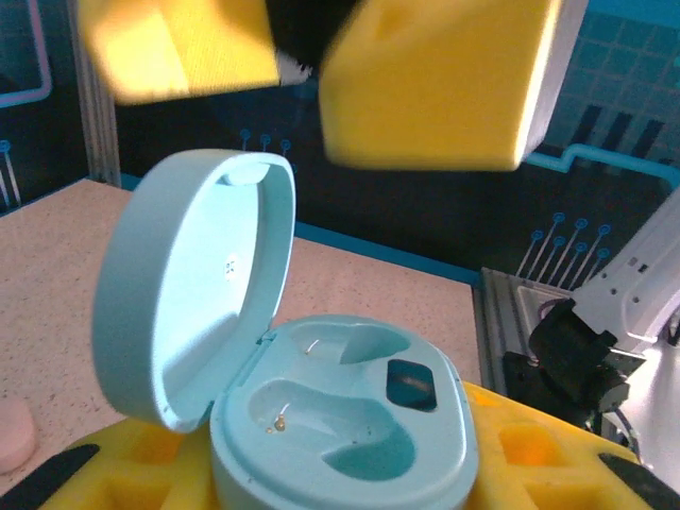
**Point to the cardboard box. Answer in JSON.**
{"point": null}

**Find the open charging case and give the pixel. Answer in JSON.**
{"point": [340, 424]}

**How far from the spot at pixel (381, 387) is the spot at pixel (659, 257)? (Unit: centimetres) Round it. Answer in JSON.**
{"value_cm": 38}

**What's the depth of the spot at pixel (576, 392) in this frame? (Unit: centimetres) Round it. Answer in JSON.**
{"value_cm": 37}

